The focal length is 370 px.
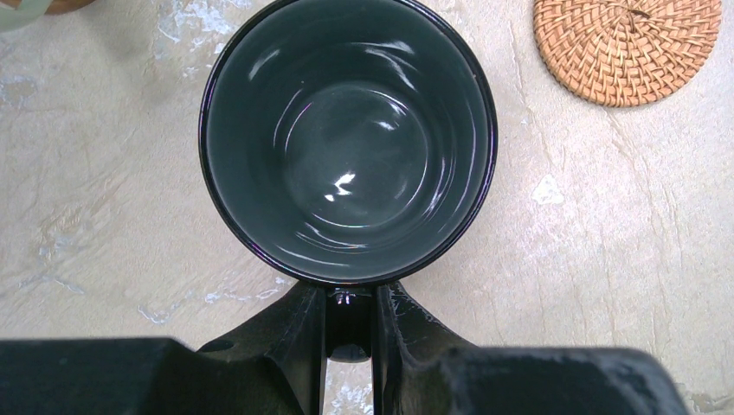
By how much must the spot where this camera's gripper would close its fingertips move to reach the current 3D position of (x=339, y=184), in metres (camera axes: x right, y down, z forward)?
(-0.006, -0.036, 0.004)

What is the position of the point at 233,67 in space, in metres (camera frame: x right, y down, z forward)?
(-0.045, -0.046, 0.119)

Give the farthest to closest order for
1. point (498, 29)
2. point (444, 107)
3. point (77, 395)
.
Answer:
point (498, 29)
point (444, 107)
point (77, 395)

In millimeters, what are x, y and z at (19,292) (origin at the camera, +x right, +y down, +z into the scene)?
(-199, 46, 207)

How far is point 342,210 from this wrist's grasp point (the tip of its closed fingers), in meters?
0.026

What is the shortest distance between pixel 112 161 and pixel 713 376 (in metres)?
0.368

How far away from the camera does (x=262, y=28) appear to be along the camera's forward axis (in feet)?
0.386

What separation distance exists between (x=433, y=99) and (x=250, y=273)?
139mm

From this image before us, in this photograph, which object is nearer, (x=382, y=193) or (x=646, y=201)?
(x=382, y=193)

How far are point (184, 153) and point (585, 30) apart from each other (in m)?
0.226

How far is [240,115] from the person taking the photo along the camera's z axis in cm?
12.7

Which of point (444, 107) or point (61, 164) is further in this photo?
point (61, 164)

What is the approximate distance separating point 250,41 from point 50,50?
0.519 feet

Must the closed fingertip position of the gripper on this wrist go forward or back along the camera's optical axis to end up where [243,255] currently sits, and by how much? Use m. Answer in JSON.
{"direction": "forward", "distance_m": 0.060}

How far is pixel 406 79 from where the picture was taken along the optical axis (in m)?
0.137

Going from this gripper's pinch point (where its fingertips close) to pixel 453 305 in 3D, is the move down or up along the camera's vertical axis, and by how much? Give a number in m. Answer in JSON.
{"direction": "down", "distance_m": 0.029}

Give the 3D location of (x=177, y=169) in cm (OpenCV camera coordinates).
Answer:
(-10.8, -2.3, 20.3)

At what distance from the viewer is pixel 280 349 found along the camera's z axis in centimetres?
6.9

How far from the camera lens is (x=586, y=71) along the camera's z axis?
0.198 metres

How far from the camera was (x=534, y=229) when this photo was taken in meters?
0.210

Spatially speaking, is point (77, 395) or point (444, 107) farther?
point (444, 107)

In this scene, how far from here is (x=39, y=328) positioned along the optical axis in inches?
8.24

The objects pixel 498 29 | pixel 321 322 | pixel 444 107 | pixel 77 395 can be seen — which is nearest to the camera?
pixel 77 395

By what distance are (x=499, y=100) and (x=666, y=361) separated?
18.2 centimetres

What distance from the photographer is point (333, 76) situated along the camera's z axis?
0.469 ft

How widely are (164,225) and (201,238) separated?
22 millimetres

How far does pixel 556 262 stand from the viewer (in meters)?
0.212
